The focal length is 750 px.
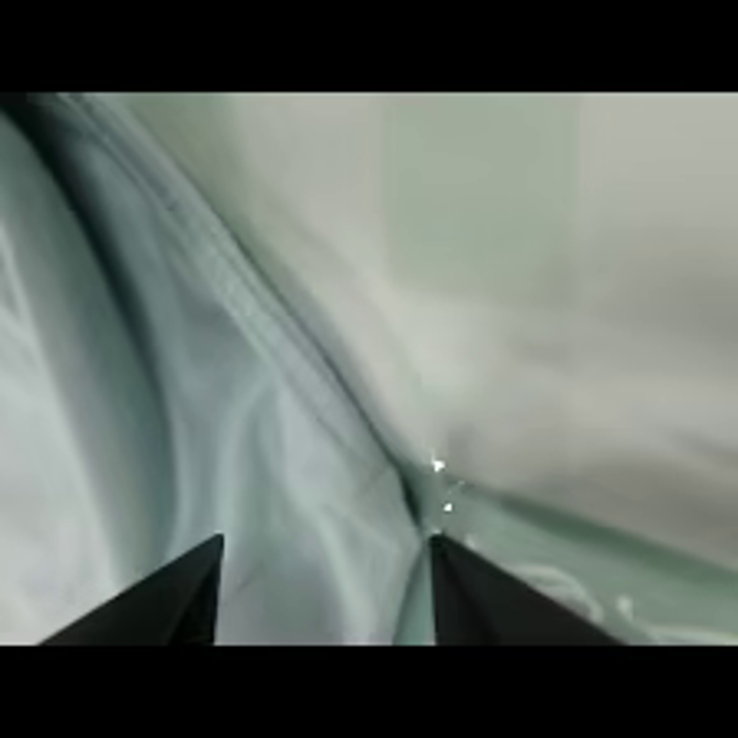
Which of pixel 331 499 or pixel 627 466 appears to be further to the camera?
pixel 331 499

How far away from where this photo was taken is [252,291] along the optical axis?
185 millimetres

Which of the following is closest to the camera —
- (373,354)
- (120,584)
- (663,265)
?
(663,265)

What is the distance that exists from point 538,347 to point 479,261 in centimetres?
1.9

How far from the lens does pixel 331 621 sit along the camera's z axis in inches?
8.52

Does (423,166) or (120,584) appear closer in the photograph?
(423,166)

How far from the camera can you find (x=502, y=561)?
168 millimetres

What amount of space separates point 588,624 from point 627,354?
0.052 meters

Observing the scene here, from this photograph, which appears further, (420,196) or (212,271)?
(212,271)

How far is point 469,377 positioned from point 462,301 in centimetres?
1.6

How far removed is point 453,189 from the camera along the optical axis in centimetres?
13.5

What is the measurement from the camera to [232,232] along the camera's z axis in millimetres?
181

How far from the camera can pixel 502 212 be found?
0.428ft

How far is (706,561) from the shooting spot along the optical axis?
133 mm

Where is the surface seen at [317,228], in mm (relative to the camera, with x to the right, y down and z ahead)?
(-1, -39, 162)

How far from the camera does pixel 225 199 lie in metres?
0.177

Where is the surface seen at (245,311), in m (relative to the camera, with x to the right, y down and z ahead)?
(-0.019, -0.025, 0.189)

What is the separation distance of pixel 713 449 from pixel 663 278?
29mm

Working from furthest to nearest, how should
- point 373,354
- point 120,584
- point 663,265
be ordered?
point 120,584, point 373,354, point 663,265

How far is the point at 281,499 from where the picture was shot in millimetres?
209

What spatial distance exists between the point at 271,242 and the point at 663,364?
89mm

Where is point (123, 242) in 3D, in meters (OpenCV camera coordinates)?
(-0.053, -0.046, 0.205)

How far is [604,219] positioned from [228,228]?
92mm
